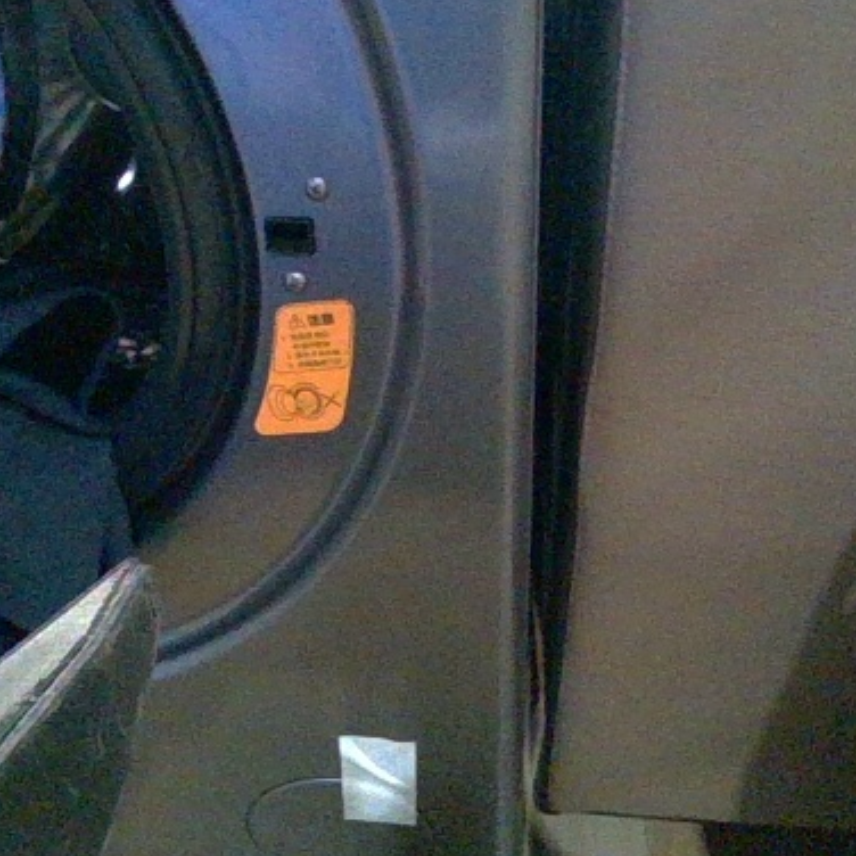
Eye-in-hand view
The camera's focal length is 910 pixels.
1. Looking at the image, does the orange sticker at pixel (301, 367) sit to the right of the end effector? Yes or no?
No
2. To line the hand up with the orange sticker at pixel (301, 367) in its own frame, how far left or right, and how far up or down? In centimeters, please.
6.0 cm left, 10.8 cm down
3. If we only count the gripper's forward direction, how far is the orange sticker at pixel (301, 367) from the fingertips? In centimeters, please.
23.3 cm
